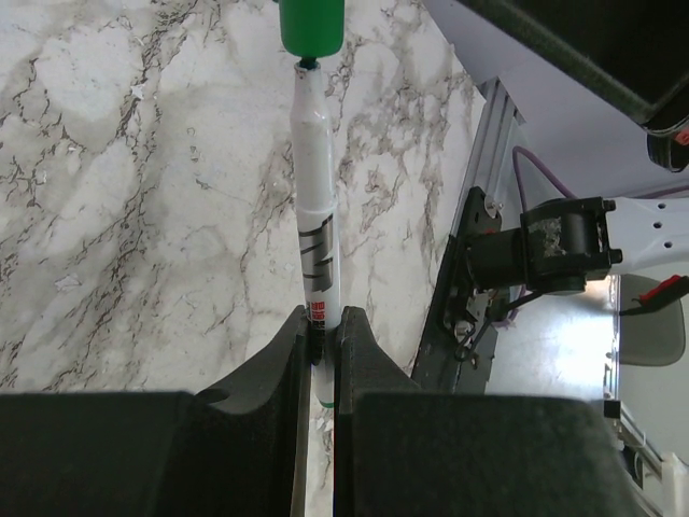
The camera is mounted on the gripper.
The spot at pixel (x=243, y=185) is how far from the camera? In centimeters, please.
30 cm.
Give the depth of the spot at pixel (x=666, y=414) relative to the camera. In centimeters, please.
131 cm.
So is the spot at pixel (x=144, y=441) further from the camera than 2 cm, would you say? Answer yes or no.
Yes.
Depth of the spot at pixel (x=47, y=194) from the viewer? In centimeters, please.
21 cm.
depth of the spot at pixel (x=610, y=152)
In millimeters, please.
652 mm.
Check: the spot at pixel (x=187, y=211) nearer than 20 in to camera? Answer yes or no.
Yes.
